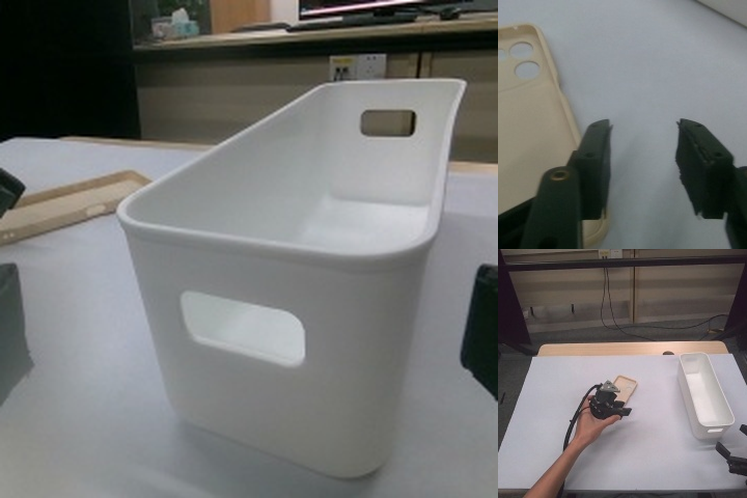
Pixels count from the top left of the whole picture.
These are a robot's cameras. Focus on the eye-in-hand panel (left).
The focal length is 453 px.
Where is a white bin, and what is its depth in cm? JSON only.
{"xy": [301, 257], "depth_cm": 11.5}
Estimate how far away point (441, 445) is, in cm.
17.4
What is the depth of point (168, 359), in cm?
16.9
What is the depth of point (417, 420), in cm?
18.5
